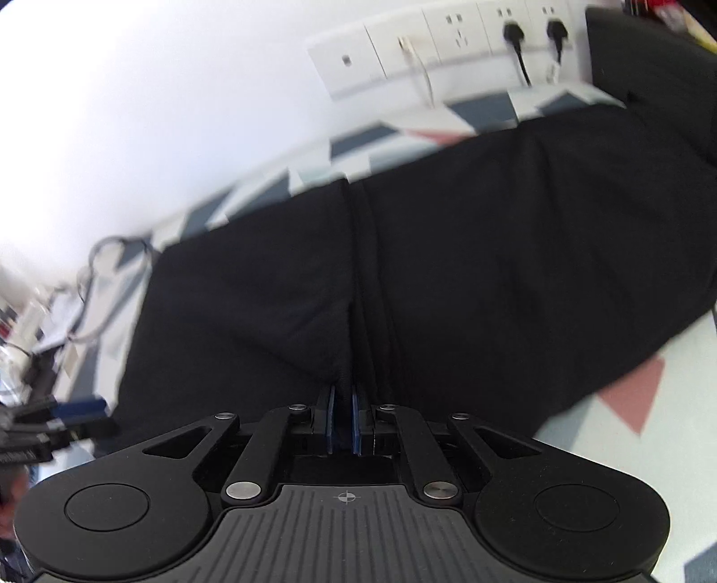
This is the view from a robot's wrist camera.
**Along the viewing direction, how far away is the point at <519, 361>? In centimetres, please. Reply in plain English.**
In this image, the depth of the point at <519, 361> is roughly 14.2 centimetres.

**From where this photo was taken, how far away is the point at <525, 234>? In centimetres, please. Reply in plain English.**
The camera sees the point at <525, 234> at a depth of 20.0 centimetres.

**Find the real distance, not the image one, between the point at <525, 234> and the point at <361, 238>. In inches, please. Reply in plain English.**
The estimated distance from the point at <361, 238> to the point at <525, 234> is 4.5 inches.

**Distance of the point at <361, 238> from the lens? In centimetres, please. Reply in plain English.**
From the viewpoint of this photo, the point at <361, 238> is 22.2 centimetres away.

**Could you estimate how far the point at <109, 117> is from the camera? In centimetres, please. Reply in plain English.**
Seen from the camera, the point at <109, 117> lies at a depth of 37.8 centimetres.

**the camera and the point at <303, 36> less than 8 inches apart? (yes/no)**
No.

